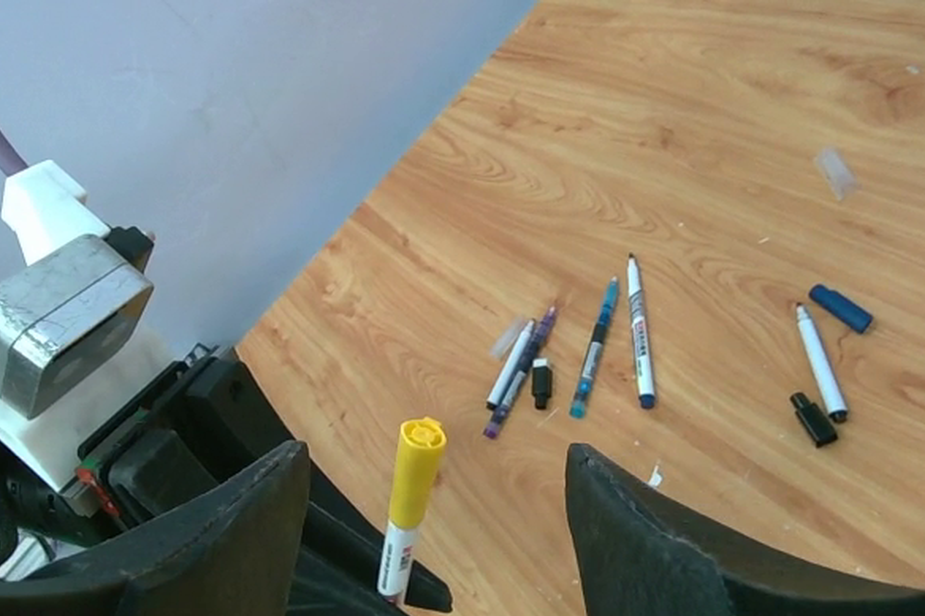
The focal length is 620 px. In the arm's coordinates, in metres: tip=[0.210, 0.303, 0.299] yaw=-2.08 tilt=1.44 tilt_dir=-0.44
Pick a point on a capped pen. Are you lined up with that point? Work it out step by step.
Capped pen: at (409, 507)
Going straight down, the gripper lands at: (431, 469)
Offset right in the image ≈ -0.018 m
Offset up in the image ≈ -0.001 m
Image right, in the arm's axes = (cos(yaw), sin(yaw)) = (cos(-2.08), sin(-2.08)) = (-0.487, -0.873)
Image up, in the arm's axes = (-sin(yaw), cos(yaw)) = (0.873, -0.487)
Move = offset right × image right + offset up × image up = -0.018 × (-0.487, -0.873) + (-0.001) × (0.873, -0.487) = (0.008, 0.016) m
Target = tip + move = (0.210, 0.303) + (0.008, 0.016) = (0.218, 0.319) m
Length of the move = √(0.008² + 0.016²) = 0.018 m
Lined up (within 0.02 m)? 0.018 < 0.02, so yes
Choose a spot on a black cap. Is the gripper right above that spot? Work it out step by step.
Black cap: at (540, 387)
Going straight down, the gripper lands at: (431, 469)
Offset right in the image ≈ -0.059 m (measured parallel to the ground, though from here the point appears right of the landing spot)
Offset up in the image ≈ 0.180 m
Image right, in the arm's axes = (cos(yaw), sin(yaw)) = (cos(-2.08), sin(-2.08)) = (-0.487, -0.873)
Image up, in the arm's axes = (-sin(yaw), cos(yaw)) = (0.873, -0.487)
Move = offset right × image right + offset up × image up = -0.059 × (-0.487, -0.873) + 0.180 × (0.873, -0.487) = (0.186, -0.036) m
Target = tip + move = (0.210, 0.303) + (0.186, -0.036) = (0.396, 0.267) m
Length of the move = √(0.186² + (-0.036)²) = 0.189 m
Lined up (within 0.02 m)? 0.189 ≥ 0.02, so no
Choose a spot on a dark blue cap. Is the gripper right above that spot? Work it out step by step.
Dark blue cap: at (841, 308)
Going straight down, the gripper lands at: (431, 469)
Offset right in the image ≈ 0.144 m
Offset up in the image ≈ 0.178 m
Image right, in the arm's axes = (cos(yaw), sin(yaw)) = (cos(-2.08), sin(-2.08)) = (-0.487, -0.873)
Image up, in the arm's axes = (-sin(yaw), cos(yaw)) = (0.873, -0.487)
Move = offset right × image right + offset up × image up = 0.144 × (-0.487, -0.873) + 0.178 × (0.873, -0.487) = (0.085, -0.212) m
Target = tip + move = (0.210, 0.303) + (0.085, -0.212) = (0.295, 0.091) m
Length of the move = √(0.085² + (-0.212)²) = 0.228 m
Lined up (within 0.02 m)? 0.228 ≥ 0.02, so no
